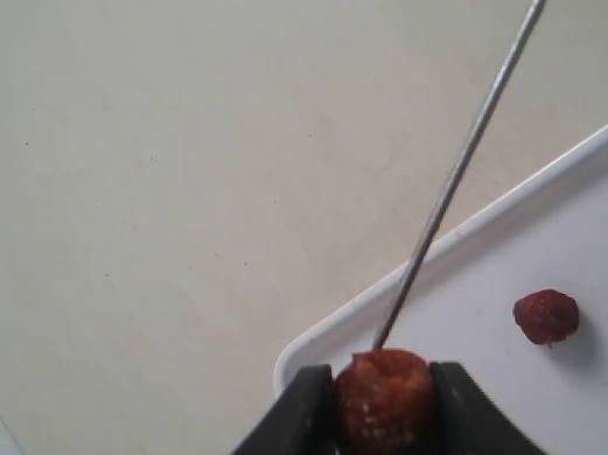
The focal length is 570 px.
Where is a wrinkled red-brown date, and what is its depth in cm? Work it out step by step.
Location: (385, 391)
Opposite edges: (336, 420), (435, 417)
Size in the image = √((435 − 336)² + (420 − 417)²) = 99 px
Actual size ≈ 1.8 cm
Distance from the camera = focal length × actual size ÷ size in the image = 570 × 1.8 ÷ 99 = 10.4 cm
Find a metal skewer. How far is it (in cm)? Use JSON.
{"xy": [432, 226], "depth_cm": 29.3}
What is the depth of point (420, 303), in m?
0.30
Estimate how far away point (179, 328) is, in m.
0.37
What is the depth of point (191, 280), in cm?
35.8
